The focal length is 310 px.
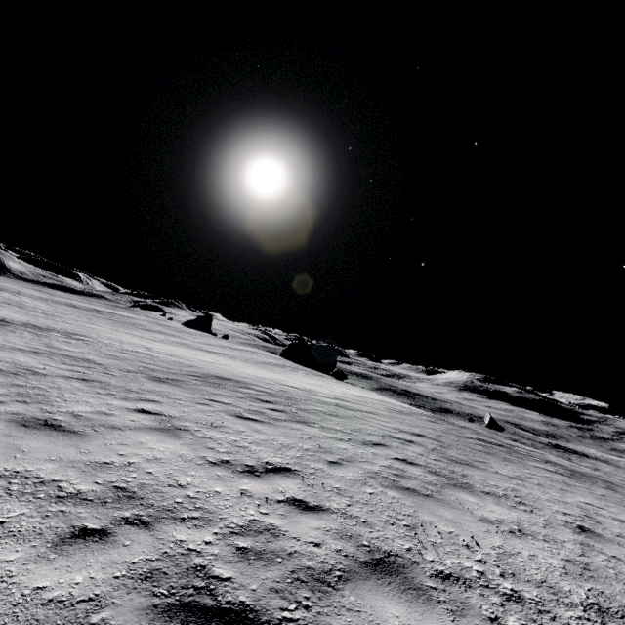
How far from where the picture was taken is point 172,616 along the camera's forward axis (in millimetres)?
2072

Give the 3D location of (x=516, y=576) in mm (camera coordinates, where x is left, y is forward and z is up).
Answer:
(-2306, 3539, -2992)

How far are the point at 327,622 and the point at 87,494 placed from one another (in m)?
2.57

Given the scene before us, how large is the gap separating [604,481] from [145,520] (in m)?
20.1

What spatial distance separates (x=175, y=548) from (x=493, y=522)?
15.8 ft

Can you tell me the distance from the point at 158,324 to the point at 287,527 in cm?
6656

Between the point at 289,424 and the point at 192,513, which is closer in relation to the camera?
the point at 192,513

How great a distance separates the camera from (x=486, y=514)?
207 inches

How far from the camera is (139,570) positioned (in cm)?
238

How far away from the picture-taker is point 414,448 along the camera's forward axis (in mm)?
8836

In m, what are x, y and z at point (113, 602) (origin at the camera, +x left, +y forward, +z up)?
(1.32, 2.08, -1.92)

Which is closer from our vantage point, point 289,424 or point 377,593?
point 377,593

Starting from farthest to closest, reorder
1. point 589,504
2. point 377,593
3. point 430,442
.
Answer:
point 430,442 → point 589,504 → point 377,593

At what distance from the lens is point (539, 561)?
4031mm

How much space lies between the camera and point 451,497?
5.64 m

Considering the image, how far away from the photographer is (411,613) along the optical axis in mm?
2607

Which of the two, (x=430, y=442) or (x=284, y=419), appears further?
(x=430, y=442)

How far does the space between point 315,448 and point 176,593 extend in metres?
4.49

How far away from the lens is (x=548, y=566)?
155 inches

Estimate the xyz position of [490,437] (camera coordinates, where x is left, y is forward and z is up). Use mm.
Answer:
(-11335, 19875, -7919)

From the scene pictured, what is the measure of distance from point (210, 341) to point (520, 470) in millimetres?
48786

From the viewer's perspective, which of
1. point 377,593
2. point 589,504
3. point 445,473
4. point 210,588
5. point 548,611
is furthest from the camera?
point 589,504

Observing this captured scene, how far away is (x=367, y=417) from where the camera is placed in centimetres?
1288
